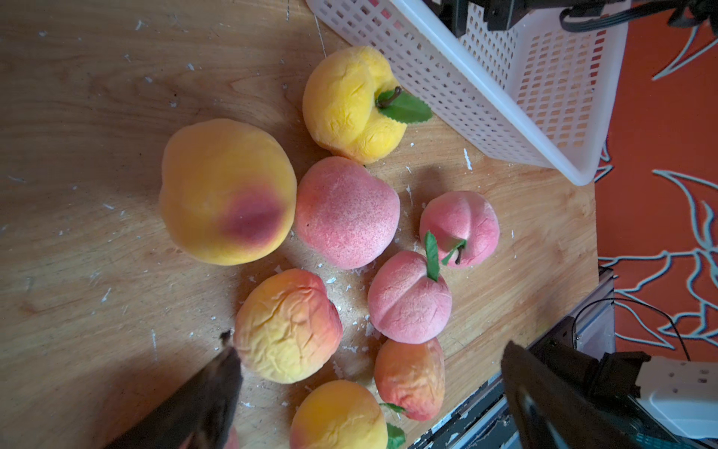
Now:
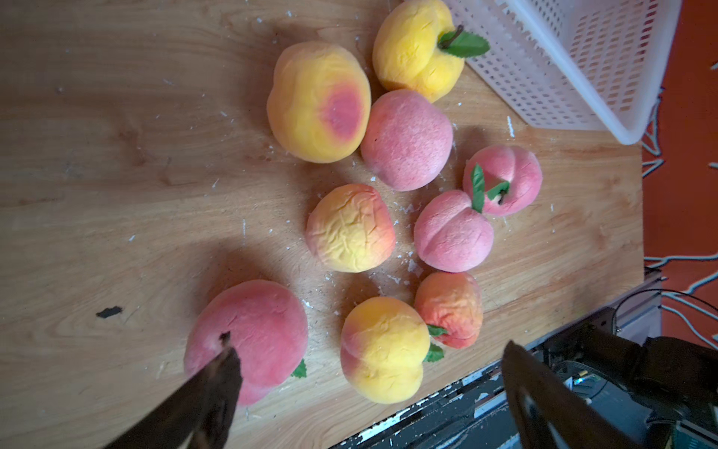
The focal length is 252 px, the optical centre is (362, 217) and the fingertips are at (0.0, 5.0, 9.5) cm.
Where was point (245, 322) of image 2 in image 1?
out of view
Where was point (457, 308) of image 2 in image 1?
[416, 389]
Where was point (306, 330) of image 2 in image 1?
out of view
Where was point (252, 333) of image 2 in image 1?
out of view
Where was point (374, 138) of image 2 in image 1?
[306, 223]
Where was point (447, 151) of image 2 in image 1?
[394, 225]
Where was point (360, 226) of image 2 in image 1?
[291, 341]
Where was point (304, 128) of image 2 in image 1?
[203, 243]
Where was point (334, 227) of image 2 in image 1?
[259, 346]
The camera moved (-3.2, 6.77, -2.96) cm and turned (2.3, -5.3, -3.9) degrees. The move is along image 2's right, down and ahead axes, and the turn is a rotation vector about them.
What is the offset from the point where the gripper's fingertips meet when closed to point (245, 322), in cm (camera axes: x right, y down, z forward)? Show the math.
Same point in image 1: out of view, so can't triangulate
Depth by eye ≈ 15.4 cm
Right of the camera ≈ -7.2 cm
Down from the camera ≈ 6.0 cm
Offset = (right, down, depth) - fingertips = (-7.2, 6.0, 15.4) - (0.0, 5.0, 9.5) = (-7.2, 1.0, 5.9) cm
Between the fingers? no
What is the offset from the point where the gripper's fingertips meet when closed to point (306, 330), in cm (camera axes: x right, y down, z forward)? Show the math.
Same point in image 1: out of view, so can't triangulate
Depth by eye ≈ 18.2 cm
Right of the camera ≈ -4.1 cm
Down from the camera ≈ 7.7 cm
Offset = (right, down, depth) - fingertips = (-4.1, 7.7, 18.2) - (0.0, 5.0, 9.5) = (-4.1, 2.7, 8.7) cm
Between the fingers? no
